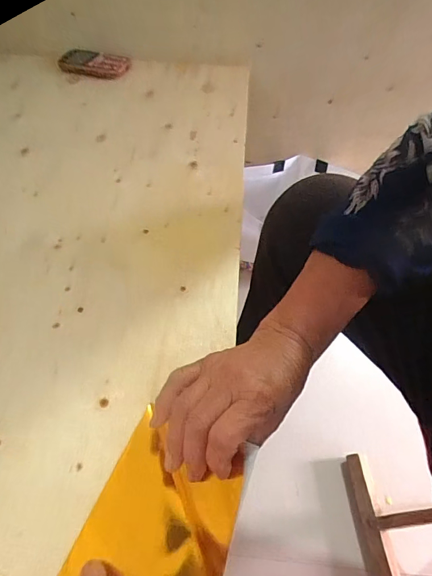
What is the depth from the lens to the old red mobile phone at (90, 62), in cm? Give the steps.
Opposite edges: (59, 58), (128, 70)
Real span across the line of sight ≈ 13.8 cm
Span in the image = √((128 − 59)² + (70 − 58)²) = 70 px
Focal length ≈ 370 px
Depth = focal length × real span / span in the image = 370 × 13.8 / 70 = 72.9 cm
